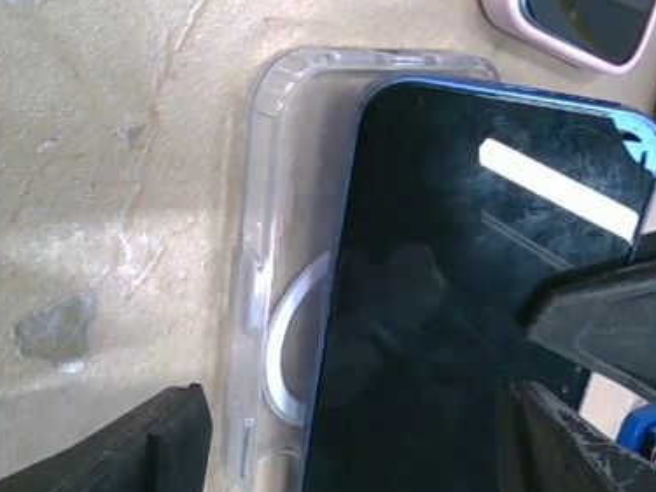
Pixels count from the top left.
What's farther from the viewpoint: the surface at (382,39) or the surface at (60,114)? The surface at (382,39).
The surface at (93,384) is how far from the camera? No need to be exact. 6 inches.
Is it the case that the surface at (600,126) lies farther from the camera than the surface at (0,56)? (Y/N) Y.
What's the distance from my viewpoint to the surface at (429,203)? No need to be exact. 7 inches.
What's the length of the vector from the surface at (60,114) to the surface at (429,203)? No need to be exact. 3 inches.
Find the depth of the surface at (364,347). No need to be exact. 7 inches.
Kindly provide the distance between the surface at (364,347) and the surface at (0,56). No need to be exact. 4 inches.
